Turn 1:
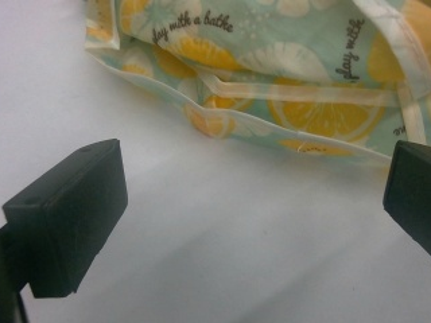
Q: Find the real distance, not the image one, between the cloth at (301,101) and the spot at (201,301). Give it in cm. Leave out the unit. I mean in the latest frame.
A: 9.5
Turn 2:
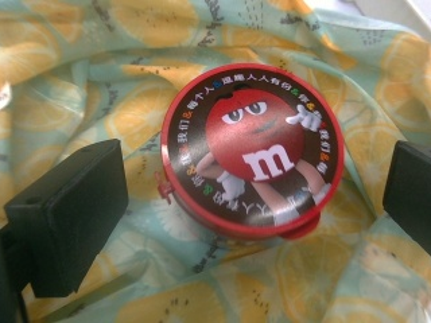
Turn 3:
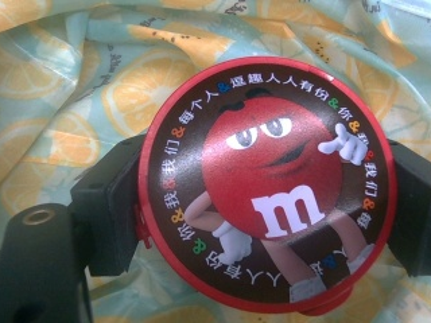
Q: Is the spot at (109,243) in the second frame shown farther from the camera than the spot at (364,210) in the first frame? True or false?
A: true
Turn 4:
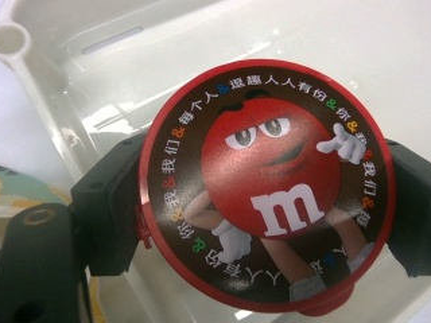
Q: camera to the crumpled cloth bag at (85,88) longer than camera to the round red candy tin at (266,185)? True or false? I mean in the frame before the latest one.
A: true
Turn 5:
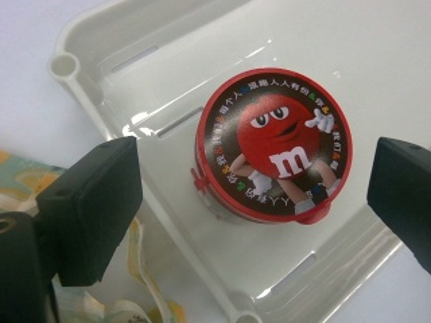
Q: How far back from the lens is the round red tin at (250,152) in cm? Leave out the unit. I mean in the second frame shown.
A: 9.9
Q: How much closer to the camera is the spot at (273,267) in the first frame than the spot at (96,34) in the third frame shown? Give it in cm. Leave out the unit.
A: 2.2
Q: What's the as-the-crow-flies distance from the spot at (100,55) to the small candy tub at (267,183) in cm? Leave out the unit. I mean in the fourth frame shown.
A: 13.2
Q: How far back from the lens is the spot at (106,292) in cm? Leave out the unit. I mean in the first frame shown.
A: 11.7
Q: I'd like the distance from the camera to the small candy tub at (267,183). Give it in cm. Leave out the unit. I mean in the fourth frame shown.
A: 7.8
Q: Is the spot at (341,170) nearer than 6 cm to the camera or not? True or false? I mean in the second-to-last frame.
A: false
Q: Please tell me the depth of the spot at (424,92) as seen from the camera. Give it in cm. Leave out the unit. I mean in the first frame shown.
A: 9.7
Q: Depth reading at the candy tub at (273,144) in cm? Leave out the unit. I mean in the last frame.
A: 11.3
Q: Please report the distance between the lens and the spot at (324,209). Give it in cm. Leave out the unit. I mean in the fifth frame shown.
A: 11.2
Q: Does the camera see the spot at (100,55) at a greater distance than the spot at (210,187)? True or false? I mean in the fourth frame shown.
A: true
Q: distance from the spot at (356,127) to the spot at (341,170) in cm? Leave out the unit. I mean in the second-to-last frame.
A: 1.4
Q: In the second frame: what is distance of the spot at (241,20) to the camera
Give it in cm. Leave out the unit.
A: 15.1
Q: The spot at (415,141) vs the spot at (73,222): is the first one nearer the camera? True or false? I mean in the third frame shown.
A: false
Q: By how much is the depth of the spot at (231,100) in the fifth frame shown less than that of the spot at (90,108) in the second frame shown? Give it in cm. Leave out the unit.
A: 5.6
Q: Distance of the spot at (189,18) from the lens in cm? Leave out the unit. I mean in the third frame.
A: 13.9
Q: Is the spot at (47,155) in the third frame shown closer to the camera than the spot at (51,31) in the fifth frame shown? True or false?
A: true
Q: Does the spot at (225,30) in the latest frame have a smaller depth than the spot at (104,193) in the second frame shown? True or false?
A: false
